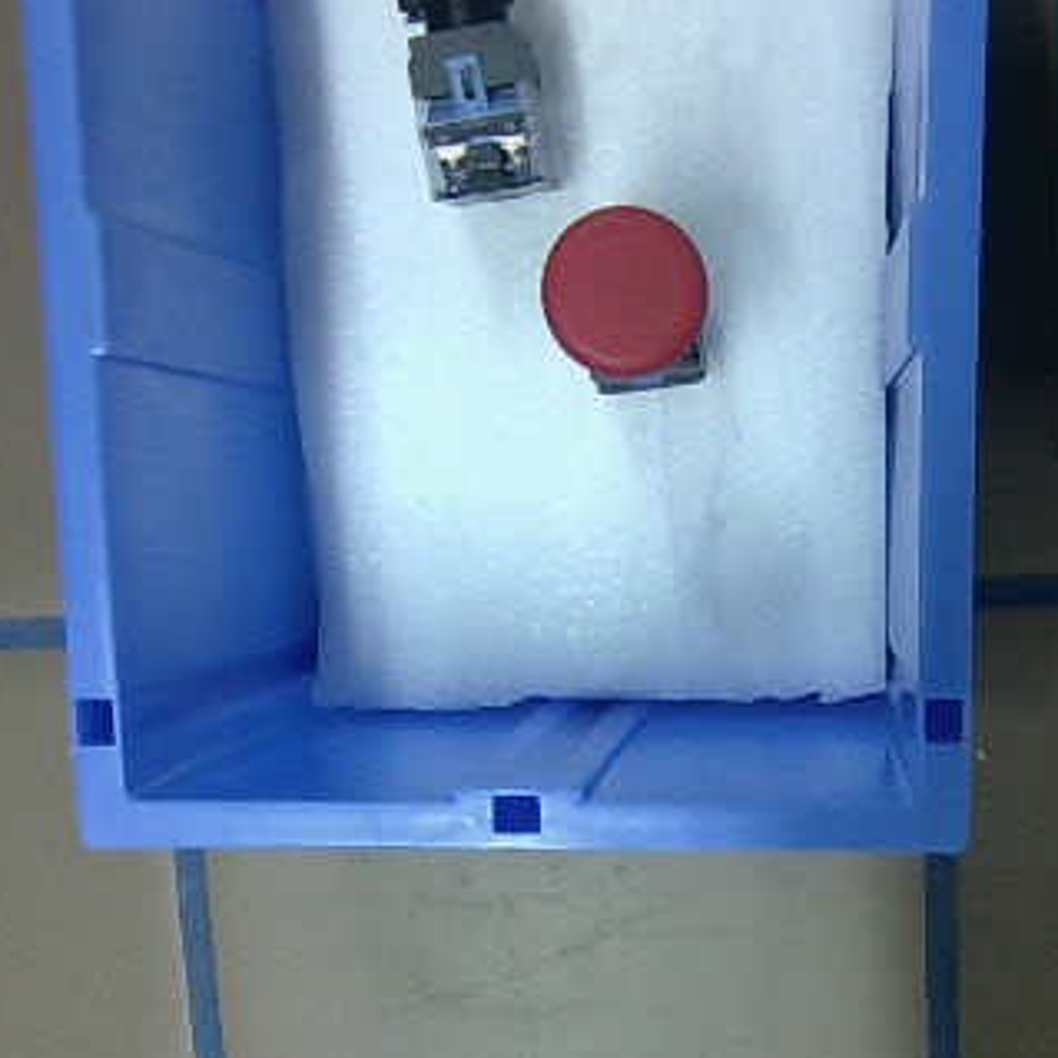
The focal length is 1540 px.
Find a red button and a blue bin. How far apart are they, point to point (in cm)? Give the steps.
Red button: at (628, 293), depth: about 35.4 cm
Blue bin: at (207, 747), depth: about 38.7 cm
Offset across the image: about 15.1 cm
Depth offset = 38.7 - 35.4 = 3.3 cm
Distance = sqrt(offset across the image^2 + depth offset^2) = sqrt(15.1^2 + 3.3^2) = 15.5 cm
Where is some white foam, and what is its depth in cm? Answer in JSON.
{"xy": [532, 535], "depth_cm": 43.9}
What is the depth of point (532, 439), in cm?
43.5
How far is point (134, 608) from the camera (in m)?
0.35
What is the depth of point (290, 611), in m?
0.44
